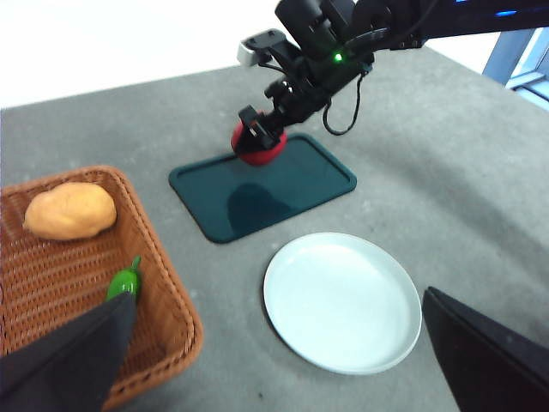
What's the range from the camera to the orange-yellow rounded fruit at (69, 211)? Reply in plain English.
It's about 43.5 centimetres away.

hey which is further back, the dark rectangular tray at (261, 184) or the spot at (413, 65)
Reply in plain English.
The farther one is the spot at (413, 65).

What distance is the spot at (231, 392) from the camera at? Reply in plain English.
Roughly 38.5 centimetres.

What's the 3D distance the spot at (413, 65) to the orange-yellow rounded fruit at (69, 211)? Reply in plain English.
My estimate is 89.1 centimetres.

